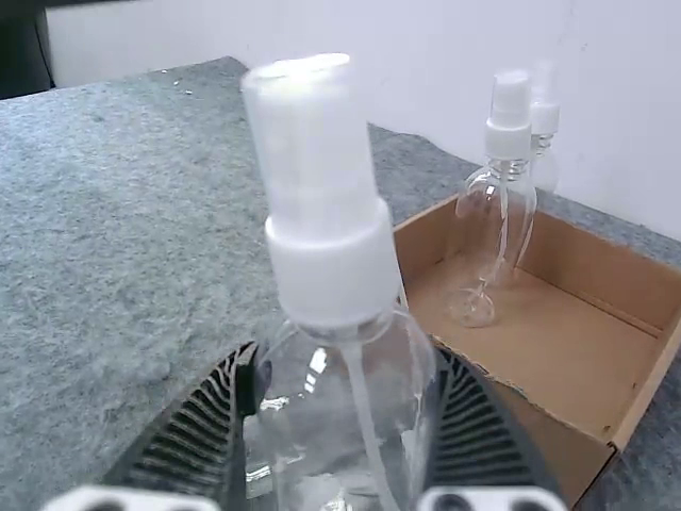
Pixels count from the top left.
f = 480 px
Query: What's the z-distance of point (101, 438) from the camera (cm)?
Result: 22.4 centimetres
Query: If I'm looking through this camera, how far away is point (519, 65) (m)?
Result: 0.442 metres
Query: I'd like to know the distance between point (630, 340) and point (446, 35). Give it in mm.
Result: 333 millimetres
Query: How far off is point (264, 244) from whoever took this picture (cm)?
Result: 35.9 centimetres
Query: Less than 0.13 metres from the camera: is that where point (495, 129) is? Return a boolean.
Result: false
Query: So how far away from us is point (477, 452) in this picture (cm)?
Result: 8.9 centimetres
